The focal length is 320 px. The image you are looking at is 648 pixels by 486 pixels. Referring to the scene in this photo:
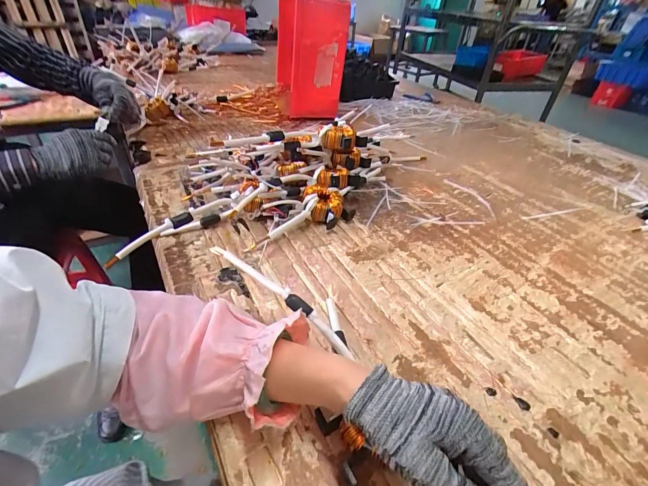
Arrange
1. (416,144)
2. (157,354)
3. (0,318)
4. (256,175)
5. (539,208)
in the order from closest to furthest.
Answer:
(0,318) → (157,354) → (256,175) → (539,208) → (416,144)

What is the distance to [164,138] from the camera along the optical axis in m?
0.782

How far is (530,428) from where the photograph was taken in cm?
31.1

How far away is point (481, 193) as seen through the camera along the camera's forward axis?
0.646 metres

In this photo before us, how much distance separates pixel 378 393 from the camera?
23.1cm

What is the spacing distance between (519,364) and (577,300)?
16.2 cm

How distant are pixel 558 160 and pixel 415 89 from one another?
567 mm

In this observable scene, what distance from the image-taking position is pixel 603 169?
77.6cm

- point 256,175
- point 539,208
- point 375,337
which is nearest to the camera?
point 375,337

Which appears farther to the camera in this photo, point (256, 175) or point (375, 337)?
point (256, 175)

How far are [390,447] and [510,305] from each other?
304mm

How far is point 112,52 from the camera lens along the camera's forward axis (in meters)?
1.229

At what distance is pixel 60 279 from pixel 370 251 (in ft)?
1.219

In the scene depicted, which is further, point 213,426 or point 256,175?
point 256,175

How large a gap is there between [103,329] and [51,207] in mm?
500

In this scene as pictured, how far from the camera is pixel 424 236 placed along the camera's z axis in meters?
0.534

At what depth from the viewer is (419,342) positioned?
37.8cm

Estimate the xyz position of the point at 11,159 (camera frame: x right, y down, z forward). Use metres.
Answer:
(-0.539, -0.143, 0.557)

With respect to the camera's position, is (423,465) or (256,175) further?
(256,175)

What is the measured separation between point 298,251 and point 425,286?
0.190 meters

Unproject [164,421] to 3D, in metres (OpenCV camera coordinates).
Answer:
(-0.134, 0.150, 0.270)

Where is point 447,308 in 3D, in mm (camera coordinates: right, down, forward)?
(161, 85, 420)

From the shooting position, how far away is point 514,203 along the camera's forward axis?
635 mm
